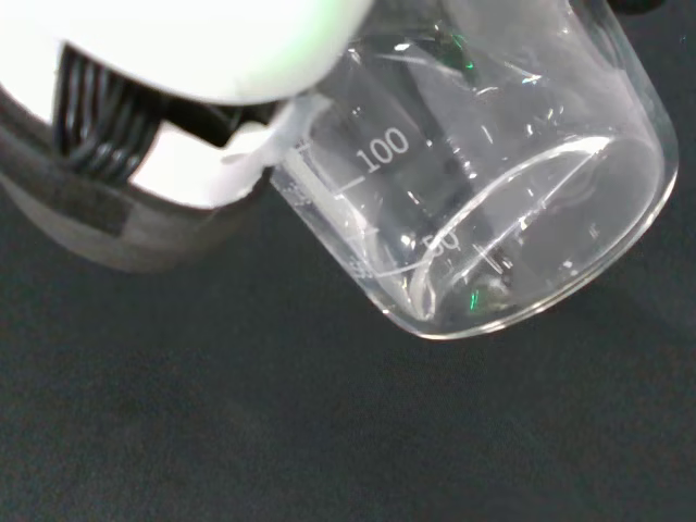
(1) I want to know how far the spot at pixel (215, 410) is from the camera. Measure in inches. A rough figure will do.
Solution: 9 in
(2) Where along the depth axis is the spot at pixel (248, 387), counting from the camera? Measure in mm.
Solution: 228 mm
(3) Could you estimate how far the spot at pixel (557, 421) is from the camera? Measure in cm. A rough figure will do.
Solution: 23 cm
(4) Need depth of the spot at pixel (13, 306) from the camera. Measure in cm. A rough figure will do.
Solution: 23 cm
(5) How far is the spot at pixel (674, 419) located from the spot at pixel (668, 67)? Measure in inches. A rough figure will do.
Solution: 5 in
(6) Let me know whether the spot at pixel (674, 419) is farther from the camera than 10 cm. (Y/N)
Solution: Y
